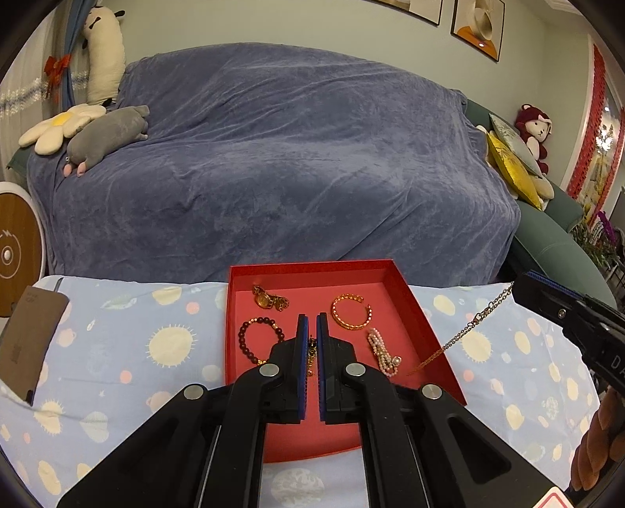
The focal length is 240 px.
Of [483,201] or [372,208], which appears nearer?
[372,208]

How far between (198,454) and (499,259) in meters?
1.27

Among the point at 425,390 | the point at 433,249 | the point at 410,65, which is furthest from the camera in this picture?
the point at 410,65

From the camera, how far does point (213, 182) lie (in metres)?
0.66

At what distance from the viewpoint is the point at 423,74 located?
110.1cm

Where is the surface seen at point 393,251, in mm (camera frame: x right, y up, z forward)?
(280, 10, 814)

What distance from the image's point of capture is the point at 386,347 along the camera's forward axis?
0.29m

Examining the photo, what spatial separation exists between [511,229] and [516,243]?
7.3cm

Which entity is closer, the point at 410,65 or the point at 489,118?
the point at 410,65

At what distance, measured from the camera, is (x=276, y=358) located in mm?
89

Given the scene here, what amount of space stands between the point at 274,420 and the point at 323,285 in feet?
0.98

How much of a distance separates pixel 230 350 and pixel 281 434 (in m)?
0.11

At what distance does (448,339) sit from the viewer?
0.31 m

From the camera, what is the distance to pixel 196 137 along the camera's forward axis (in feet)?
2.82

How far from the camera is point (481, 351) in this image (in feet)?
0.97

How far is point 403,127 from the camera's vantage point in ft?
3.35

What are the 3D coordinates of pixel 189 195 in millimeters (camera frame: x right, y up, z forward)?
(-368, 178, 651)

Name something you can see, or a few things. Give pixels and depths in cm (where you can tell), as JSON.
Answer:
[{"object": "open gold bangle", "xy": [350, 312]}, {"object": "small pearl strand", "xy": [382, 351]}, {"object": "dark bead bracelet", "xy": [250, 340]}, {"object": "gold watch", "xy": [268, 300], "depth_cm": 31.5}, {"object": "sofa", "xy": [281, 155], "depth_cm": 76.0}, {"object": "shallow red tray", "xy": [413, 325], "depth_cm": 30.0}]
